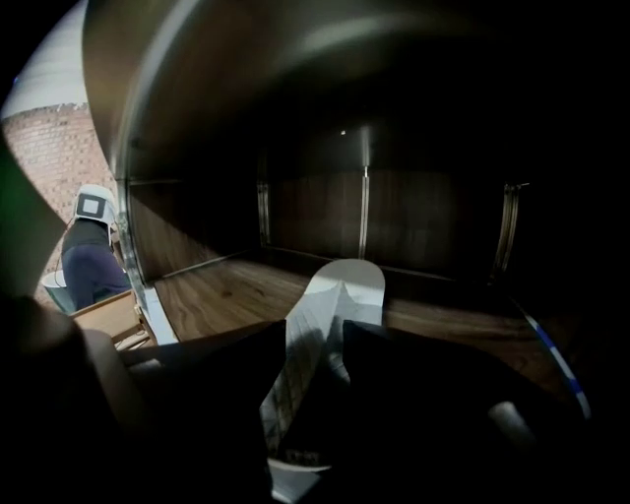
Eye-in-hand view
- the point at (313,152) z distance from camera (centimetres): 38.7
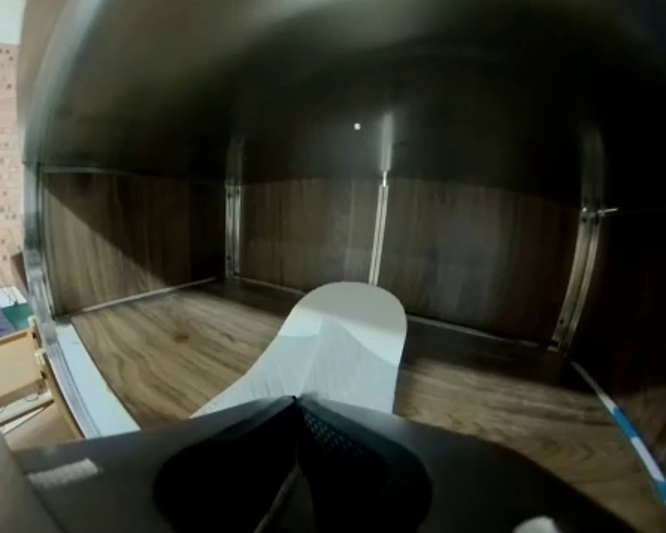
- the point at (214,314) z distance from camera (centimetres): 30.1
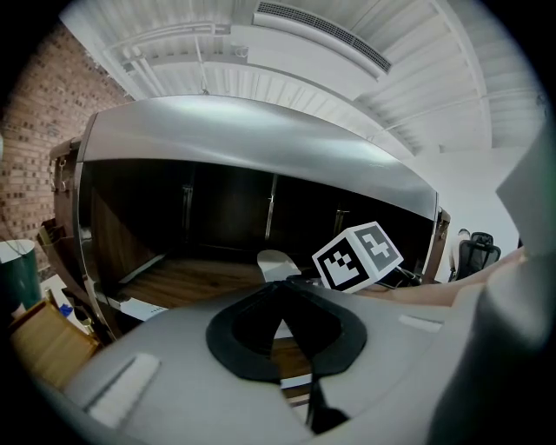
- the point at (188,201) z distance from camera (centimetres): 49.3
